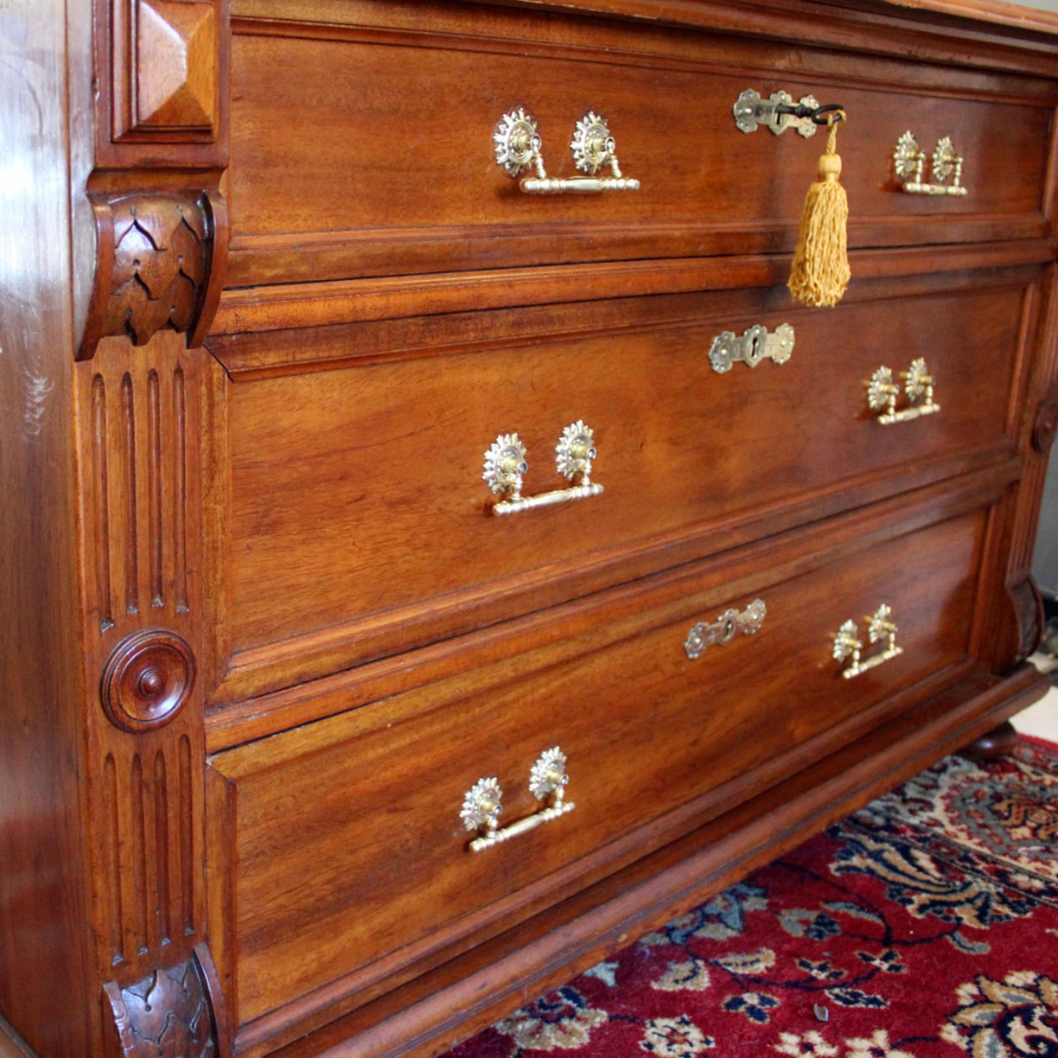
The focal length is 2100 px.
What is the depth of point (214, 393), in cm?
144.4
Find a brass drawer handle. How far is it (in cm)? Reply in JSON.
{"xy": [582, 145], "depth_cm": 163.0}
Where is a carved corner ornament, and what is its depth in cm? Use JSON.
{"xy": [156, 264], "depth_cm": 134.3}
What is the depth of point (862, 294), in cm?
200.2
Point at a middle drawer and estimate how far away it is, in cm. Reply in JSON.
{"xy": [657, 426], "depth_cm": 179.1}
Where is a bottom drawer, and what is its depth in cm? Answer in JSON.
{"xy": [617, 733], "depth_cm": 184.2}
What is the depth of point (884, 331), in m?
2.062
